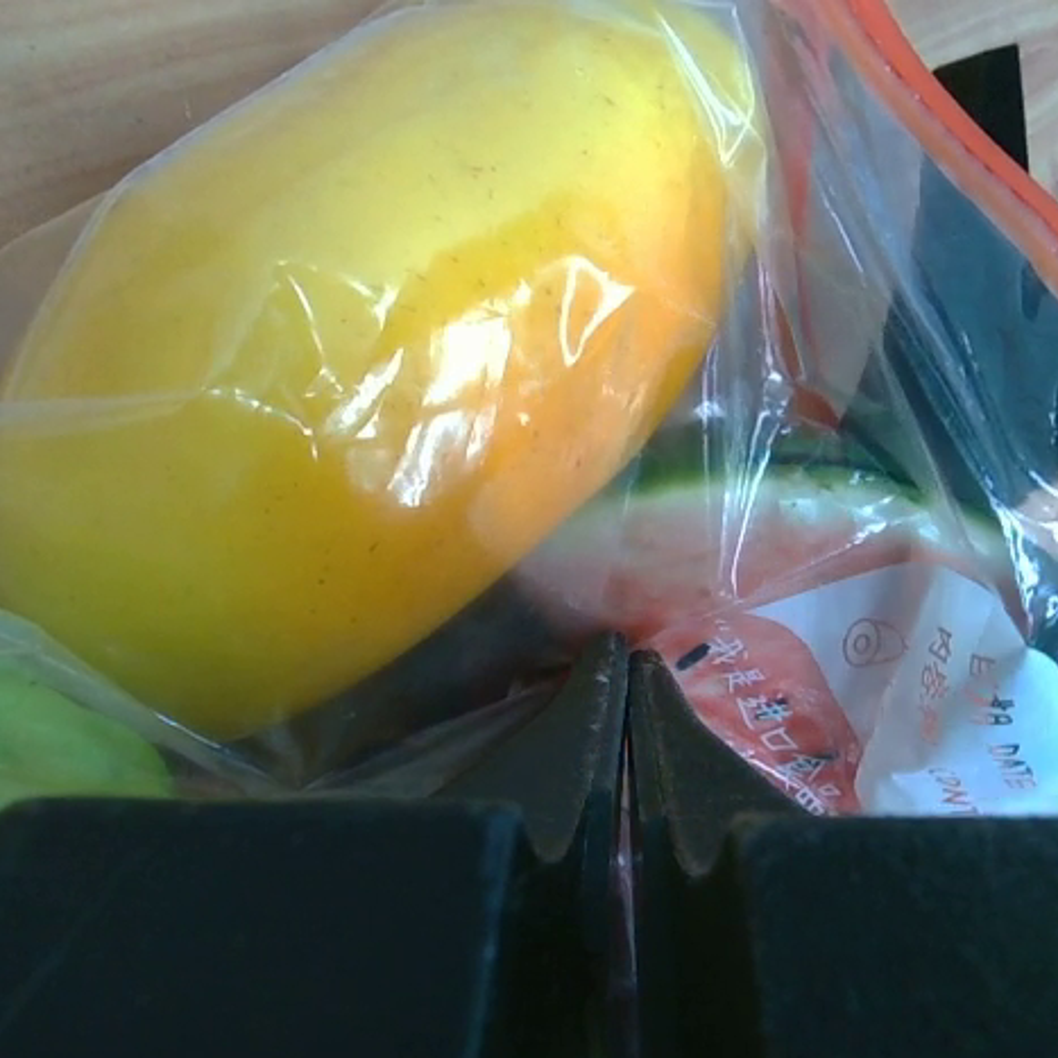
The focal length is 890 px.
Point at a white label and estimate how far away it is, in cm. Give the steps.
Position in the image: (961, 712)
Endpoints: (865, 747), (1038, 653)
Size in the image = sqrt((1038 - 865)**2 + (747 - 653)**2) = 197 px
True size ~ 3.0 cm
Depth = focal length * true size / size in the image = 890 * 3.0 / 197 = 13.6 cm
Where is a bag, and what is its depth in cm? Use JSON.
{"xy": [544, 327], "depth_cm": 11.0}
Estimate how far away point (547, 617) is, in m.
0.134
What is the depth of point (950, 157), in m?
0.118
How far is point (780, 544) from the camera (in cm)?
13.8
